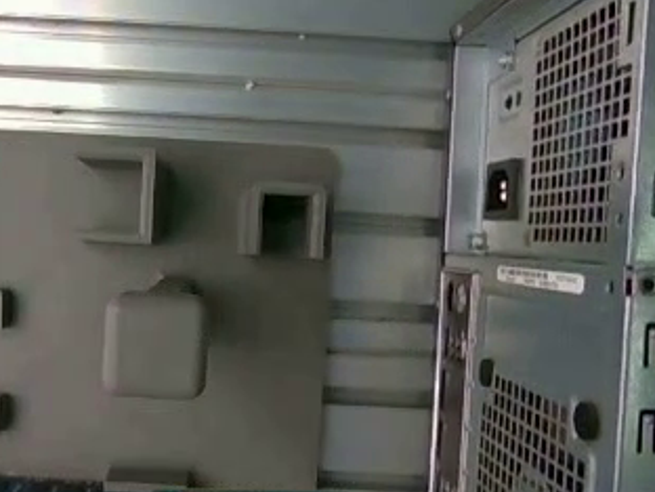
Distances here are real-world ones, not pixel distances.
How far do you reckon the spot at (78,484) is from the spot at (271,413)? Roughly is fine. The direct distance between the spot at (78,484) and the spot at (271,413) works out to 4 in.
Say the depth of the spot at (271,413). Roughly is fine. From the lens, the spot at (271,413) is about 15 in away.
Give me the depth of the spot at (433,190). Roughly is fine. The distance from the camera to the spot at (433,190) is 15 in.
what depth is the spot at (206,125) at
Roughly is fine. The spot at (206,125) sits 15 in from the camera.
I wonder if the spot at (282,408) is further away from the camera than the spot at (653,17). yes
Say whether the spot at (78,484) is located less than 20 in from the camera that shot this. yes
